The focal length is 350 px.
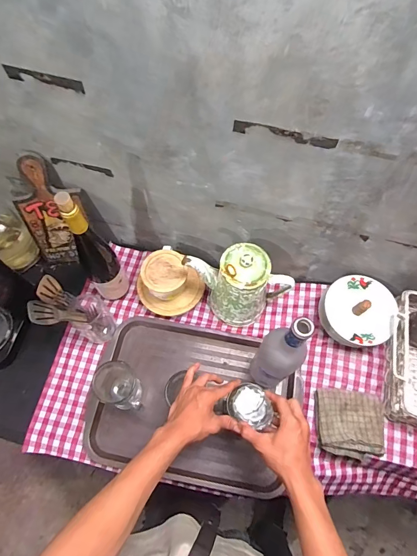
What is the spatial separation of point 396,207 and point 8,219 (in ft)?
2.599

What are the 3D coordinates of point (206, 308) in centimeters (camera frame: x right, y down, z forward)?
(-0.4, 7.3, 83.8)

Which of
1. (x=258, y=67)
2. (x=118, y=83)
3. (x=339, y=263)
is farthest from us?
(x=339, y=263)

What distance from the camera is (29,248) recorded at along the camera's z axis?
862 millimetres

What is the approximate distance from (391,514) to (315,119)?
1435 millimetres

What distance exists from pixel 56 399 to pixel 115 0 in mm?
698

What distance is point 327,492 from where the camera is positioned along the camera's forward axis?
0.714 metres

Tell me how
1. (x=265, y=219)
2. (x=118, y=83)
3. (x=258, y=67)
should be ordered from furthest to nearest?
(x=265, y=219) → (x=118, y=83) → (x=258, y=67)

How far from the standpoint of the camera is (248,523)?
123.2cm

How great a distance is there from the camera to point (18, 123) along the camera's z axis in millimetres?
608

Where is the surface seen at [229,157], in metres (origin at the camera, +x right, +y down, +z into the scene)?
(0.034, -0.194, 0.564)

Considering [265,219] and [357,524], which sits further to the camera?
[357,524]

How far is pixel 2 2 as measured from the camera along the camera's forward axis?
428 millimetres

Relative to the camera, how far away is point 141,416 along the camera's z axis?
730 mm

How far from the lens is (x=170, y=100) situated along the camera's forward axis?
1.635 ft

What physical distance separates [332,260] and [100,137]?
0.521 meters

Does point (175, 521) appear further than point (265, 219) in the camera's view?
No

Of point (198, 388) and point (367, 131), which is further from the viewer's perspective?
point (198, 388)

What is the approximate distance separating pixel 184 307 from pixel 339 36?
0.579 meters

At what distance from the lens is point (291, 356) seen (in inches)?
22.11

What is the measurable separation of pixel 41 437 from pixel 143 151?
0.594 metres

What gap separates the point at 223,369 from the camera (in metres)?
0.788

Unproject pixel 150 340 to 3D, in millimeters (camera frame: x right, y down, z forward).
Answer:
(-132, 142, 796)
